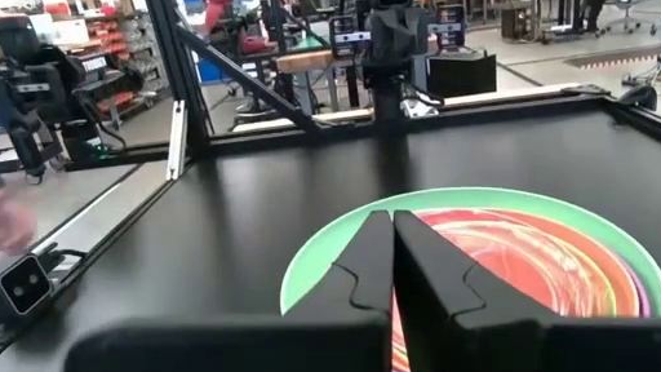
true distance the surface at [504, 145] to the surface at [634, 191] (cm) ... 19.4
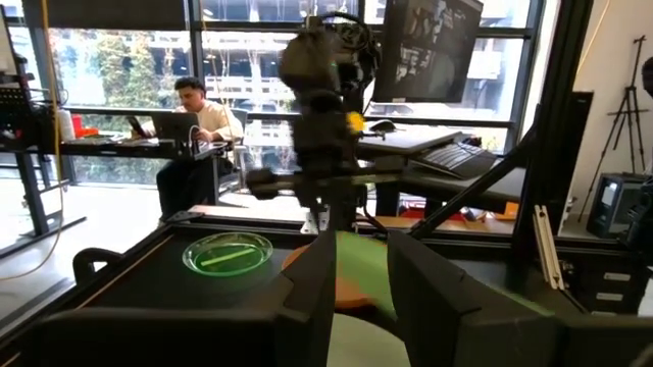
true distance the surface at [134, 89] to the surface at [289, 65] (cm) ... 353.2
